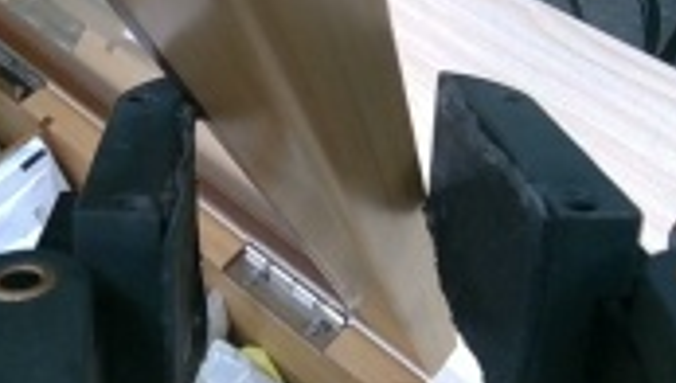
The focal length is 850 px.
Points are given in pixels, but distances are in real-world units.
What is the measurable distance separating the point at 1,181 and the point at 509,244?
0.741 ft

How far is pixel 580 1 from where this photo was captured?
1.361 meters

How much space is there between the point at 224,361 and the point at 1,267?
0.199m

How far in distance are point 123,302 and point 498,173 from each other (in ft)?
0.123

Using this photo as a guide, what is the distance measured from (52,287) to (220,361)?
0.200 meters

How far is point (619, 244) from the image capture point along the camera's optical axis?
0.248 ft

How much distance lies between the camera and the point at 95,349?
0.067 metres

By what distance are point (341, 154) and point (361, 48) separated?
0.044 ft

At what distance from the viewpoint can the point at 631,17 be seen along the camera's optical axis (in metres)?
1.353

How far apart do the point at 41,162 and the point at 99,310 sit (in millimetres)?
220

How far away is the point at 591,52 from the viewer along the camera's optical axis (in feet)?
1.392

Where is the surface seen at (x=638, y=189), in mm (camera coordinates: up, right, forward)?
(2, 127, 381)

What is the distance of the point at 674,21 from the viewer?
1352 millimetres

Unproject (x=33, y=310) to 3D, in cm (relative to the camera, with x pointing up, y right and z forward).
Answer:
(-0.9, -2.3, 6.5)

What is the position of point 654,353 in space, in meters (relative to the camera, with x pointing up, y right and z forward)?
(-0.012, 0.024, 0.071)

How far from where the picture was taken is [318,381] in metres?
0.257

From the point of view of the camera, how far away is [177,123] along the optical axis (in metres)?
0.090

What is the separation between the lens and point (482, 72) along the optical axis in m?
0.413
